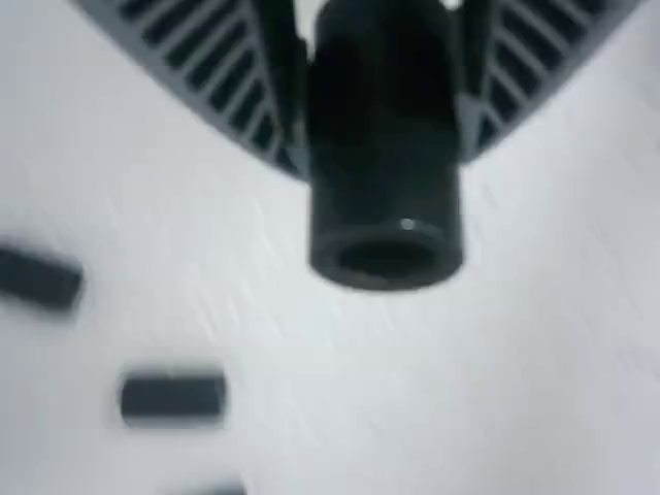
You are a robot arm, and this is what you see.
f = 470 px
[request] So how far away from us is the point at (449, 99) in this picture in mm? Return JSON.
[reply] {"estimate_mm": 86}
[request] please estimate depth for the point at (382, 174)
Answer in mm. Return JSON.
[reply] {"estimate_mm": 79}
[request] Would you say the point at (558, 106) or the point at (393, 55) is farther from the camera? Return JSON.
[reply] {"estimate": "point at (558, 106)"}
